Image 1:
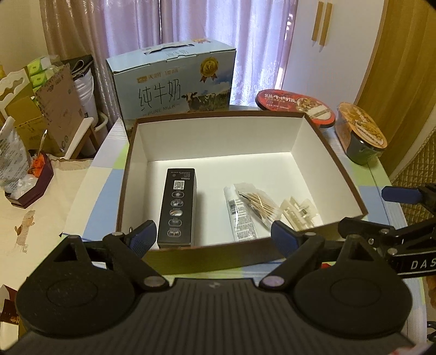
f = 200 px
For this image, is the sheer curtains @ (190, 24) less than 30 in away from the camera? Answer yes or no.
No

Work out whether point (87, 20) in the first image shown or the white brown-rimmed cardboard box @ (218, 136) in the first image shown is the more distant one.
Point (87, 20) in the first image shown

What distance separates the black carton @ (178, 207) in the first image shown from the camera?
Around 10.5 in

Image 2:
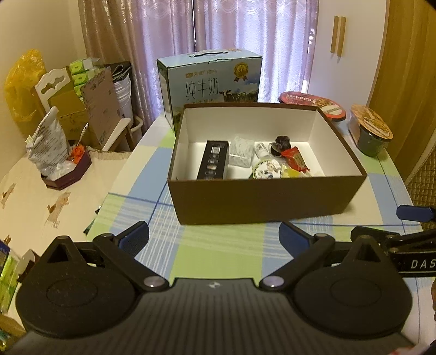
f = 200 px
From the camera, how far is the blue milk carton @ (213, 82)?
Around 18.8 in

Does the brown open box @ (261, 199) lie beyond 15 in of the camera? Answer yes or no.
No

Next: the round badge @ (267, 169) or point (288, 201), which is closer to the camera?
Point (288, 201)

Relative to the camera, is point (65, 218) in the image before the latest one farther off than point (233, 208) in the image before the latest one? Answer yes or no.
Yes

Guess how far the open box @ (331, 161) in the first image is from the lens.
Around 12.2 in

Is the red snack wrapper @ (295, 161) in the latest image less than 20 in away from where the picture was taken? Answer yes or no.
Yes

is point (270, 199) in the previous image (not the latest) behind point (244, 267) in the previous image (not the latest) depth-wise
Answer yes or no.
Yes

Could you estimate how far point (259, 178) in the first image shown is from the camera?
Around 16.0 in

